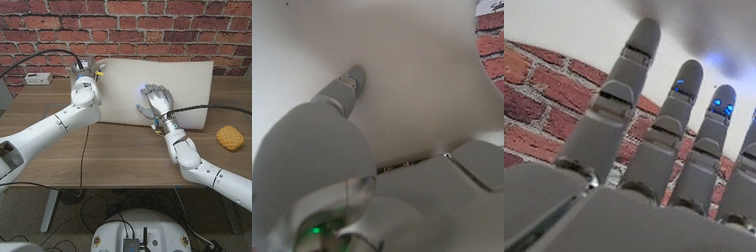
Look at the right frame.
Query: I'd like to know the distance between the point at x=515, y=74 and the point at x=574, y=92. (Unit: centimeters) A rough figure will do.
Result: About 10 centimeters.
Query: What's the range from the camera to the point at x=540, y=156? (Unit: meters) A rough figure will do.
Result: Roughly 0.71 meters from the viewpoint.
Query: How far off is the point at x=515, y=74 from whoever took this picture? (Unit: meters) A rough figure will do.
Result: The camera is 0.61 meters from the point at x=515, y=74.
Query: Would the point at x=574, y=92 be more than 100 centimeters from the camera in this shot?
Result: Nope.
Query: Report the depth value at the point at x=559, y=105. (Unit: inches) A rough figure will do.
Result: Somewhere near 25 inches.
